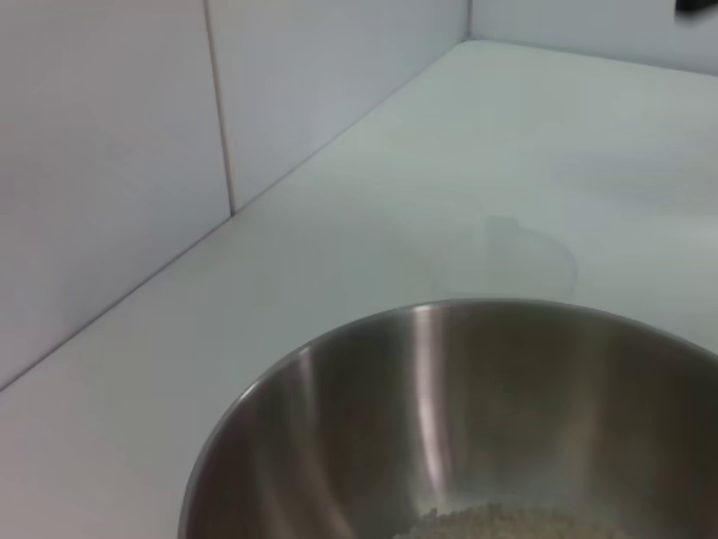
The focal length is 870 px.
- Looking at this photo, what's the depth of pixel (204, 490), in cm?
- 28.6 cm
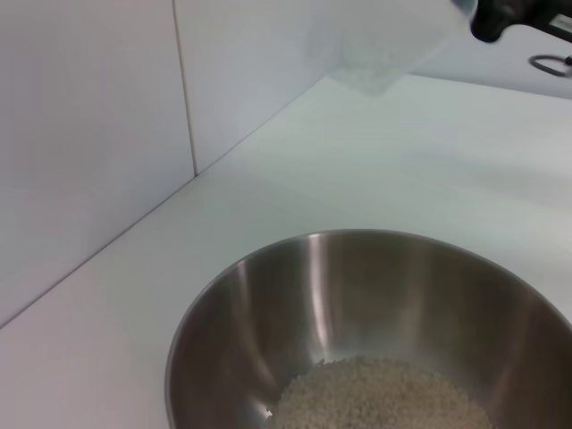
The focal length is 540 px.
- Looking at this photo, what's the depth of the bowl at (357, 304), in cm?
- 38.9 cm
